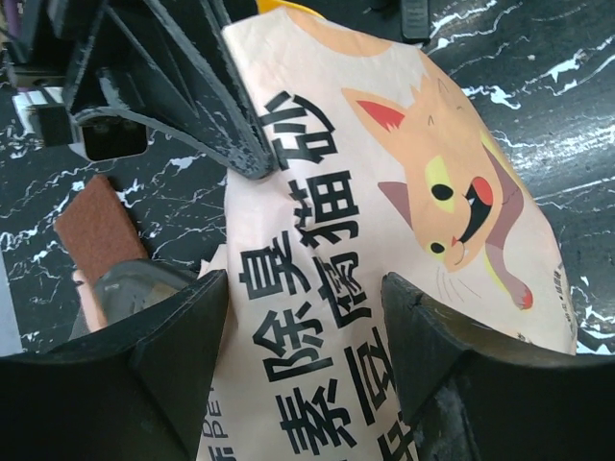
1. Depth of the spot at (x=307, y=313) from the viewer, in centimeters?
12.8 cm.
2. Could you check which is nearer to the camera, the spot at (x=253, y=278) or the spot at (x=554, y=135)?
The spot at (x=253, y=278).
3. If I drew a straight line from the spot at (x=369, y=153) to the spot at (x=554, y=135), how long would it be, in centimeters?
17.1 cm.
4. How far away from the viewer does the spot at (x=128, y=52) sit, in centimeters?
15.7 cm.
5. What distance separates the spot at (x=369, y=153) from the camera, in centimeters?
15.0 cm.
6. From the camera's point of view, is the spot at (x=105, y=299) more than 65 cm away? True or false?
False.
